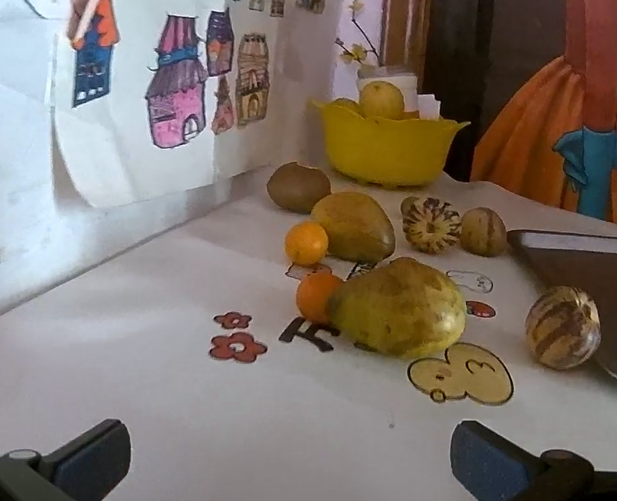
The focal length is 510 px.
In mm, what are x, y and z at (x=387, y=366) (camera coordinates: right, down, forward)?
(43, 62, 266)

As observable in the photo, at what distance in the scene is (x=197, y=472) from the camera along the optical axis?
0.178m

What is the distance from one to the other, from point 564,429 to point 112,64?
1.186ft

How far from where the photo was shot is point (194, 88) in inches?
16.35

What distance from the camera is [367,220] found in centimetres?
38.8

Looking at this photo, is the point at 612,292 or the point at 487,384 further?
the point at 612,292

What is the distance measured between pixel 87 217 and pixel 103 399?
16.6 cm

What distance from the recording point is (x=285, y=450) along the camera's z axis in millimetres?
197

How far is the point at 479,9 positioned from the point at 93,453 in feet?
3.350

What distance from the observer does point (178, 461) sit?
7.21 inches

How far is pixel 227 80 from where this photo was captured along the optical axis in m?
0.465

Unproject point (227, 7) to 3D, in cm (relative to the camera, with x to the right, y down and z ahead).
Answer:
(-7.3, -23.2, 43.4)

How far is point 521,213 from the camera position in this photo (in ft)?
2.104

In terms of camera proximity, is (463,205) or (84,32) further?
(463,205)

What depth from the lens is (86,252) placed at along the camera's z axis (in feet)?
1.108

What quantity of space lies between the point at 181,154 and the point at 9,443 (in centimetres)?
29.1

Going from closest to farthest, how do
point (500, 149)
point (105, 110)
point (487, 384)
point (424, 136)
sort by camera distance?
point (487, 384)
point (105, 110)
point (424, 136)
point (500, 149)

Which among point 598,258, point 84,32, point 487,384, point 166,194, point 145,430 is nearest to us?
point 145,430

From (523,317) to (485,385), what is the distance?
0.363 ft

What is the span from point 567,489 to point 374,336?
0.189m

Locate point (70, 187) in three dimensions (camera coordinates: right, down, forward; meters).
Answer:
(-0.159, -0.046, 0.309)

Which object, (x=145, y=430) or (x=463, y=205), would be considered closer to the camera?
(x=145, y=430)

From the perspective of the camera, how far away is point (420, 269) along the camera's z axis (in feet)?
0.871
